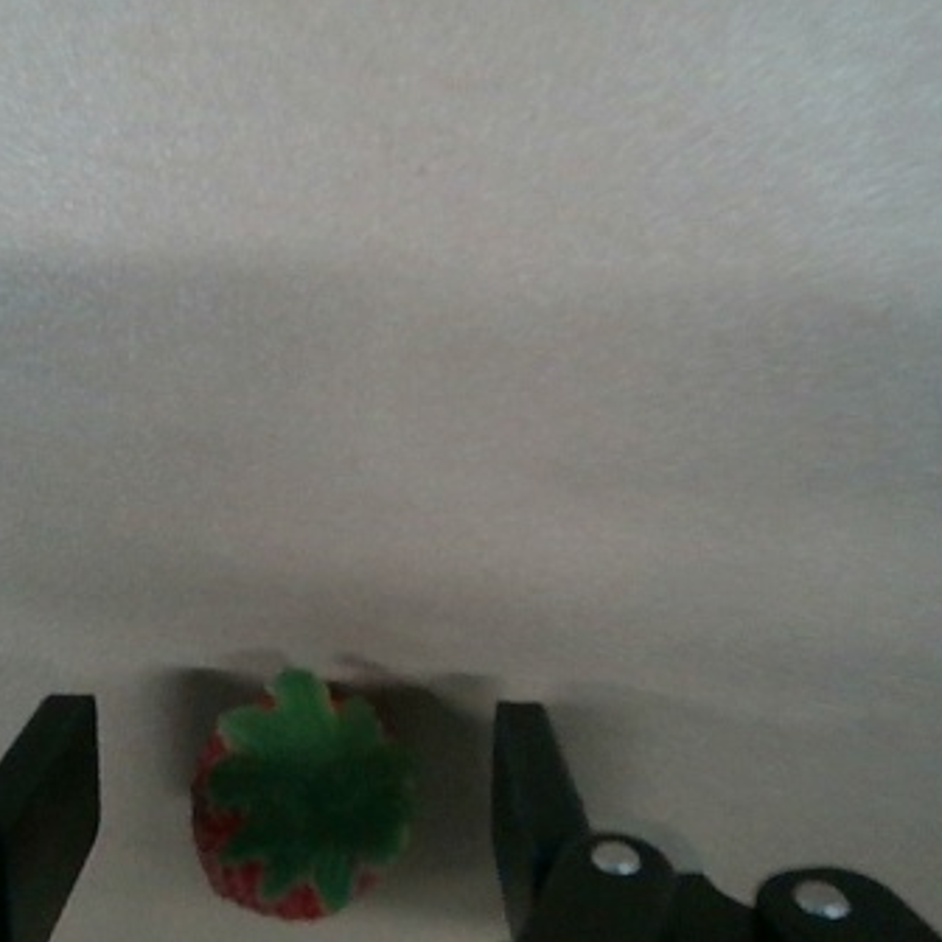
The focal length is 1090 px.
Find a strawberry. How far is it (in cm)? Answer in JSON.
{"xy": [298, 800], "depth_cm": 14.9}
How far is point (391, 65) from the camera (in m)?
0.15
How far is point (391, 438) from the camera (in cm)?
15.6
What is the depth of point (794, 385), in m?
0.15
